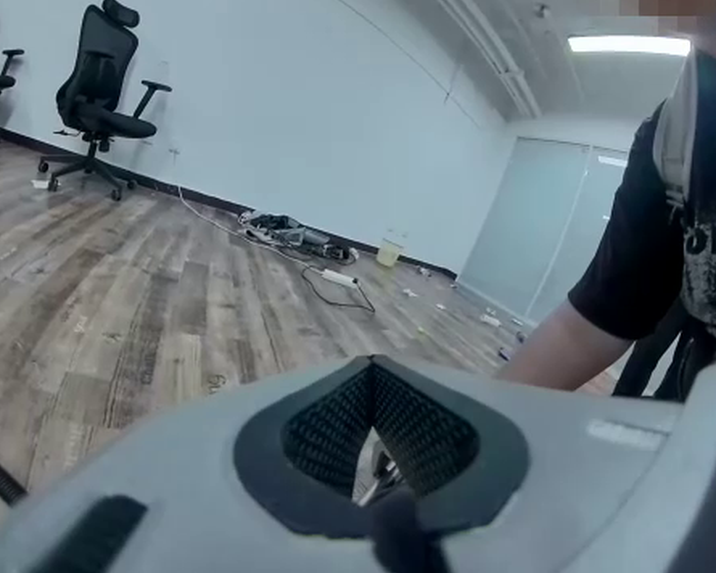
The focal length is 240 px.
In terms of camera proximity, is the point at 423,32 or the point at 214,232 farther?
the point at 423,32

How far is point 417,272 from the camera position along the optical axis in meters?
2.746

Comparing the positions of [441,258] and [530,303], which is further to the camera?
[441,258]

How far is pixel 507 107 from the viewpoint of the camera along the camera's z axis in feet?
8.633

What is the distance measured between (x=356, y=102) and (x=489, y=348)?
2.232m

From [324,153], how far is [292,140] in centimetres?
30.8

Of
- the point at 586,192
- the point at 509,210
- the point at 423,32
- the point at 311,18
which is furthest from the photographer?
the point at 509,210

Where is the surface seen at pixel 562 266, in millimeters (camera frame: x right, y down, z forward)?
(2306, -141, 2284)

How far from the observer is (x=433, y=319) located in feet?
4.909

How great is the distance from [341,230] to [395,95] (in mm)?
1477

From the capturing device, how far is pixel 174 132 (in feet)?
4.333

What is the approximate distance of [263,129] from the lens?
1602 millimetres

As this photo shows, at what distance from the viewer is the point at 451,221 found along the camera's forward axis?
304.1cm

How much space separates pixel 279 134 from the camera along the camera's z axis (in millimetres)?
1677

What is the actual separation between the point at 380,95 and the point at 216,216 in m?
1.821

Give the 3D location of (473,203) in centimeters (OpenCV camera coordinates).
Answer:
(163.4, -112.5, 308.9)

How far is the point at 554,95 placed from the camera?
7.272ft

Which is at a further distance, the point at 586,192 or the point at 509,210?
the point at 509,210

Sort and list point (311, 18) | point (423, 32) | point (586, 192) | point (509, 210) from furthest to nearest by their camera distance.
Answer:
1. point (509, 210)
2. point (586, 192)
3. point (423, 32)
4. point (311, 18)

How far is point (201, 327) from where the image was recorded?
2.119 feet

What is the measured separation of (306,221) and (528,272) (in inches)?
102.91

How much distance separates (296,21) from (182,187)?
1625 millimetres

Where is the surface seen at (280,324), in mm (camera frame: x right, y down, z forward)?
(-266, 135, 840)
